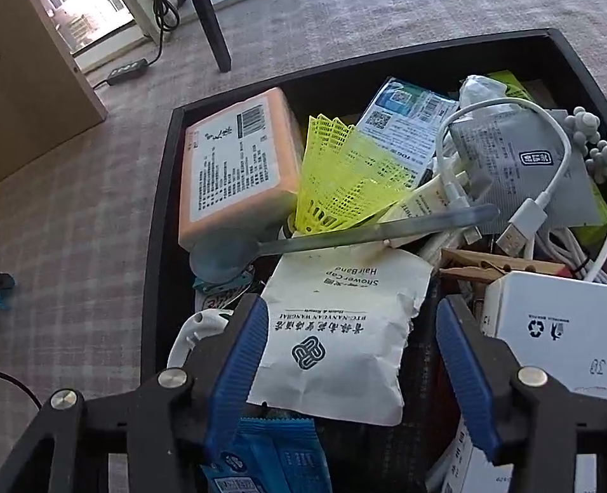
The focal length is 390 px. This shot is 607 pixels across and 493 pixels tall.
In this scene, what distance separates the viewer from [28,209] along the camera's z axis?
0.397 meters

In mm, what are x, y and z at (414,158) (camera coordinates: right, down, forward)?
(67, -53, 226)

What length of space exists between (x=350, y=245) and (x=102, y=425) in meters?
0.140

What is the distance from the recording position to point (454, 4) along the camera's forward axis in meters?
0.321

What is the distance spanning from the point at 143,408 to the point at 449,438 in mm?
140

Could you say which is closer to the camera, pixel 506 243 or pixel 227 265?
pixel 506 243

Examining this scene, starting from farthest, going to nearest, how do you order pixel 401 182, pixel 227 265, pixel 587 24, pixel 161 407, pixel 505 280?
pixel 587 24, pixel 227 265, pixel 401 182, pixel 505 280, pixel 161 407

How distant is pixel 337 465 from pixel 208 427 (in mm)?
109

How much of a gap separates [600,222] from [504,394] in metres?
0.138

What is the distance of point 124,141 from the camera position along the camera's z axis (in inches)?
14.85

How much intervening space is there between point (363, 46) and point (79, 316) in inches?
14.17

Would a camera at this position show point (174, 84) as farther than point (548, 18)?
Yes

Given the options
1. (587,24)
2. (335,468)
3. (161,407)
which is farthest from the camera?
(587,24)

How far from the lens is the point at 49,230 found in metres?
0.366

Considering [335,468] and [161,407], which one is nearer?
[161,407]

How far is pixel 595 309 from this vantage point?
0.119 meters

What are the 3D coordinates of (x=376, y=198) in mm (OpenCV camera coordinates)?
(35, -23, 186)

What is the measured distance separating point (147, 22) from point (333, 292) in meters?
0.441

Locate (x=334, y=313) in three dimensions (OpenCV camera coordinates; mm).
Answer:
(12, 27, 154)

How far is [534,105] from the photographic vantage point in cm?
17.8

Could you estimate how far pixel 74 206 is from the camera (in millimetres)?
364

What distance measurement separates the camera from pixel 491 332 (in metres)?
0.133

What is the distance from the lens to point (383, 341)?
0.138m
